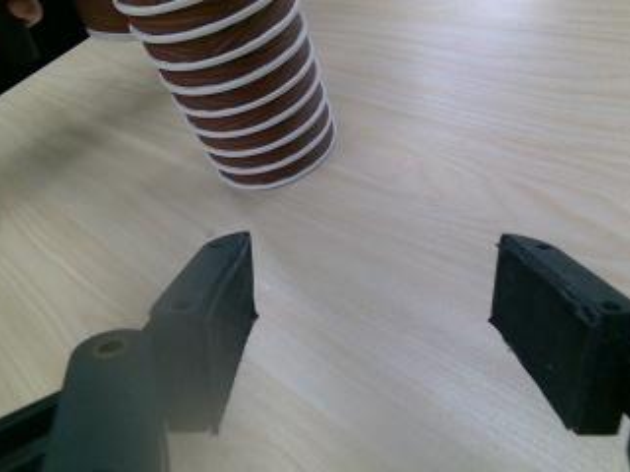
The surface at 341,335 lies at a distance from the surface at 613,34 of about 27 cm.
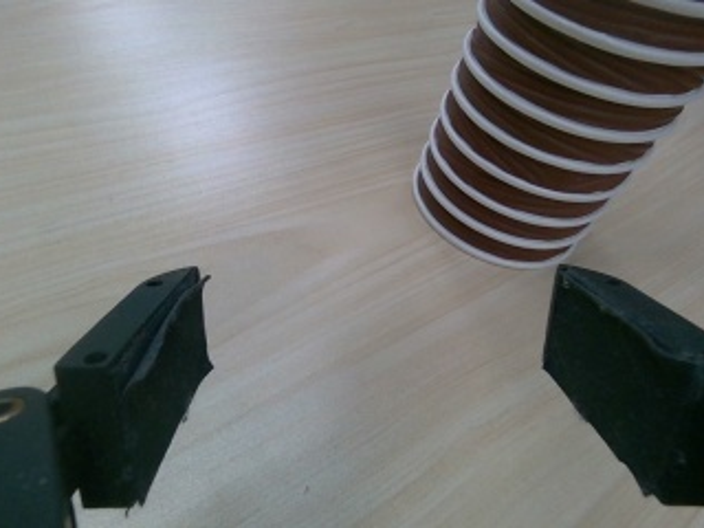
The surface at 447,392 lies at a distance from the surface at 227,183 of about 14 cm.
